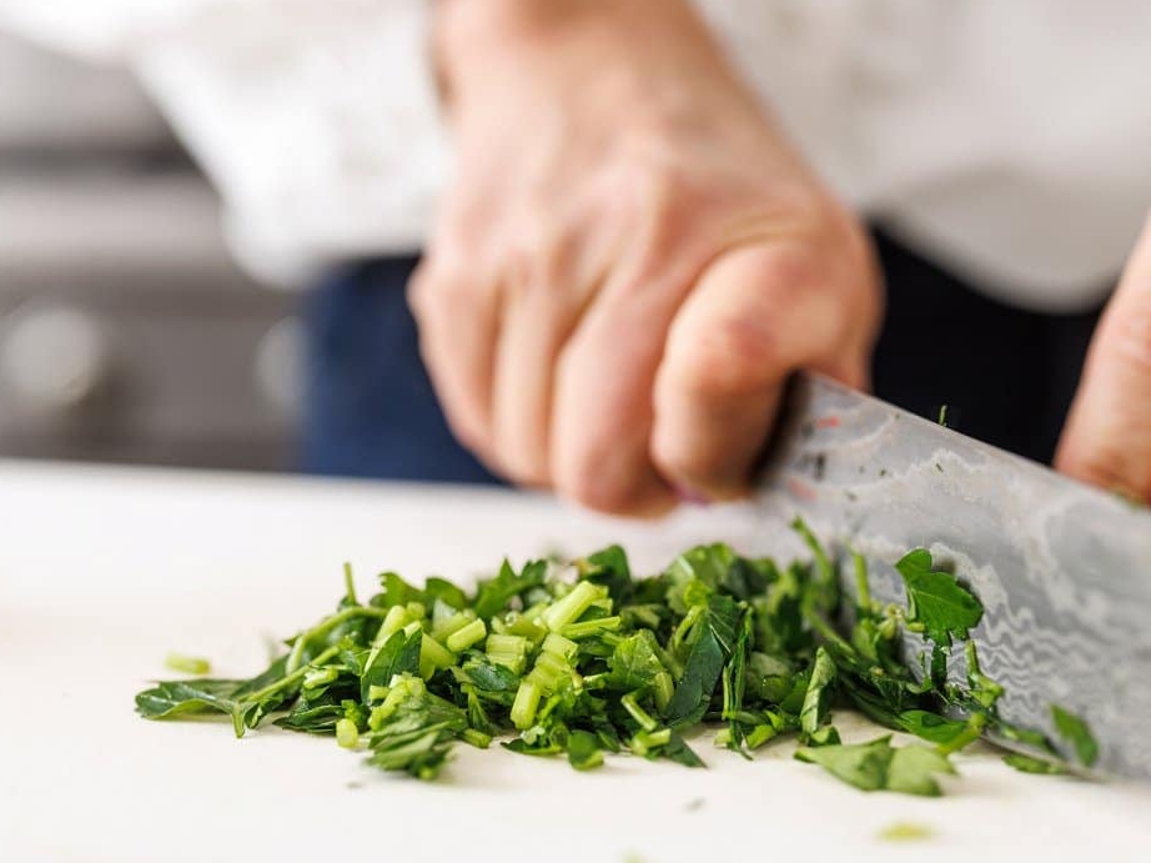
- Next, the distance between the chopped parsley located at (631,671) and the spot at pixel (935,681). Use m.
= 0.052
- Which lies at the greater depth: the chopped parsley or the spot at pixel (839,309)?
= spot at pixel (839,309)
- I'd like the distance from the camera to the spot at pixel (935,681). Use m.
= 0.382
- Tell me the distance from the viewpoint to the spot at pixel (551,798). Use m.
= 0.353
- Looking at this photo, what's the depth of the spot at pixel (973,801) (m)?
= 0.352
